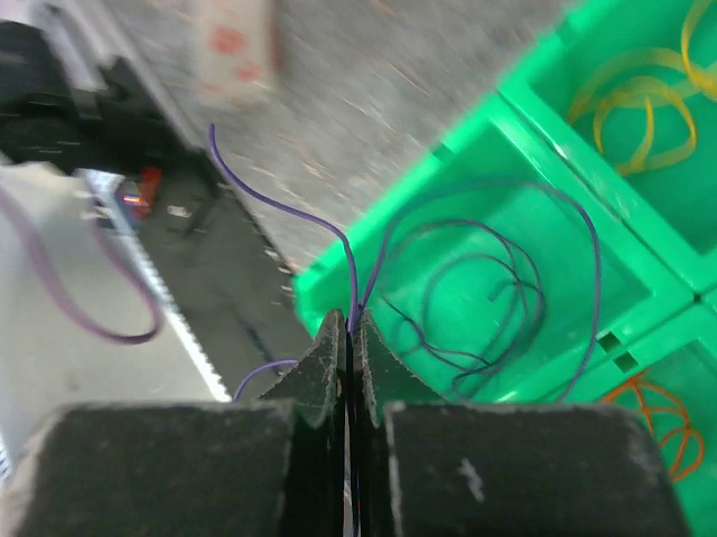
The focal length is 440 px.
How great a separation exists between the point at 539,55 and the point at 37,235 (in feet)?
1.82

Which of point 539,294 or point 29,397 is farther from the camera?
point 29,397

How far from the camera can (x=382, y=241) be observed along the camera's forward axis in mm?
240

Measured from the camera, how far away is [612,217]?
17.8 cm

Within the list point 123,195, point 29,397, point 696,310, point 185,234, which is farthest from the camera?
point 29,397

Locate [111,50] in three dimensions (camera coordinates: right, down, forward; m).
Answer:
(-0.252, -0.225, 0.446)

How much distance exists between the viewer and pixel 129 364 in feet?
1.43

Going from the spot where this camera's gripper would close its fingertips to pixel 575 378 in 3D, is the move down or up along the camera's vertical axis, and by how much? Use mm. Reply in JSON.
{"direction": "down", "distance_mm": 28}

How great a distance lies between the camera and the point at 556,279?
0.842 ft

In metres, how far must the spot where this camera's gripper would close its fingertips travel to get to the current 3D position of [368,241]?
0.09

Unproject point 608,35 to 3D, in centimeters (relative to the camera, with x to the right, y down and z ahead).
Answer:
(11.8, -10.9, 20.2)

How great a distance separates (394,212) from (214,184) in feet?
0.70

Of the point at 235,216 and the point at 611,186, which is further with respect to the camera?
the point at 235,216

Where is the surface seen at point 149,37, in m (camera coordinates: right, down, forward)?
(-0.201, -0.225, 0.421)

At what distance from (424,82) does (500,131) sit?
4.63 inches

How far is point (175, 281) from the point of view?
0.40 metres

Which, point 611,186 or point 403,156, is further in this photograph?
point 403,156

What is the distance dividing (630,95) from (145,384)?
0.45 metres

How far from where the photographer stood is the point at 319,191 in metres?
0.33

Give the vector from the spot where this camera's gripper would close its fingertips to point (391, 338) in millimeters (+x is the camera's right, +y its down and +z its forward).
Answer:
(26, 30, 154)

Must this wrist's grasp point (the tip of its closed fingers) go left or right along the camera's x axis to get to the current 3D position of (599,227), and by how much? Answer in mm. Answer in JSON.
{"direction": "right", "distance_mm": 103}

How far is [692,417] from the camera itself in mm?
225

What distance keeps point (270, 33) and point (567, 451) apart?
0.36 meters

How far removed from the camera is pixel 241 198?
1.208ft

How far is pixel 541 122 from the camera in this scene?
188 millimetres

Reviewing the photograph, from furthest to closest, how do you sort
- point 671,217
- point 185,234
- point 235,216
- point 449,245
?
point 185,234
point 235,216
point 449,245
point 671,217

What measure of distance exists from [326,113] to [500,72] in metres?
0.13
